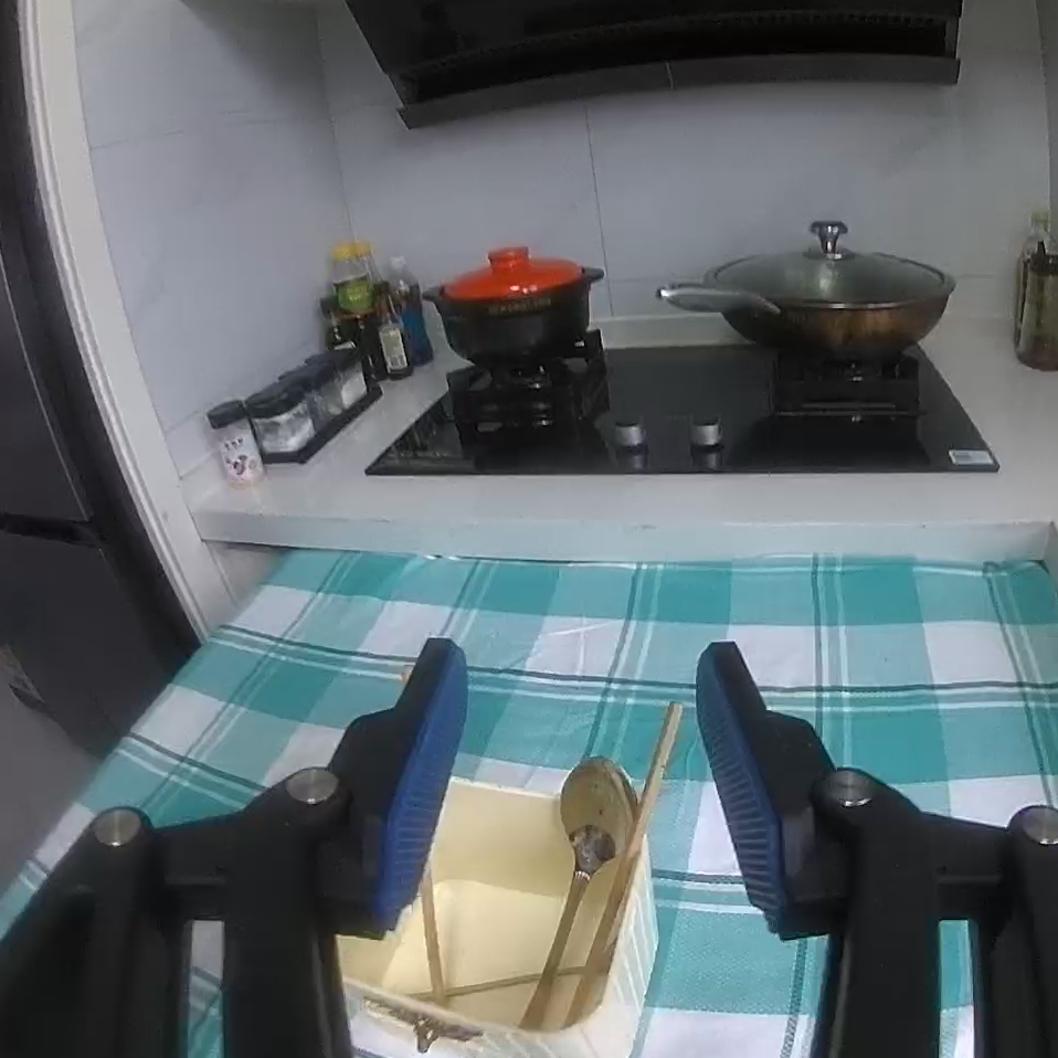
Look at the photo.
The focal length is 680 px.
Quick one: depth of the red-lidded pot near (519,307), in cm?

It's about 82.2 cm away.

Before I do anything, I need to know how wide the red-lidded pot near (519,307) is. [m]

Approximately 0.196 m.

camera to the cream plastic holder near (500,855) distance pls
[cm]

34.0 cm or so.

